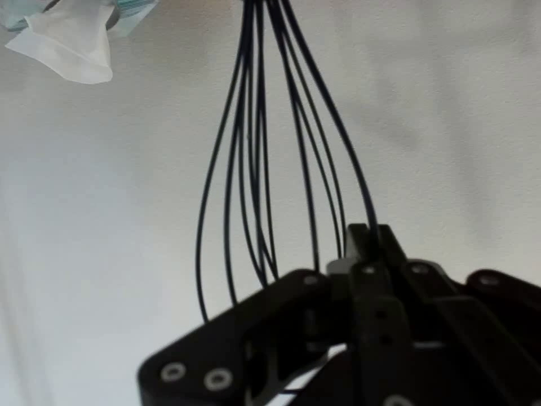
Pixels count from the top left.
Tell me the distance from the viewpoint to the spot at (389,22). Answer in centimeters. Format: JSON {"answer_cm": 71.4}
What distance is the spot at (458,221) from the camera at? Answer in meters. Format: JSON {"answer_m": 0.736}
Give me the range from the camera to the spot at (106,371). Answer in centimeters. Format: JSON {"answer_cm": 74.2}
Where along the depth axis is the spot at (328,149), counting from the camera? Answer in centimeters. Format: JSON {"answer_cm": 73.1}
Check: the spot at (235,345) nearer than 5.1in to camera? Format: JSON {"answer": true}
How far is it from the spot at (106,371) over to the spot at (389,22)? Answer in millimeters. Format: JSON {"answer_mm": 787}
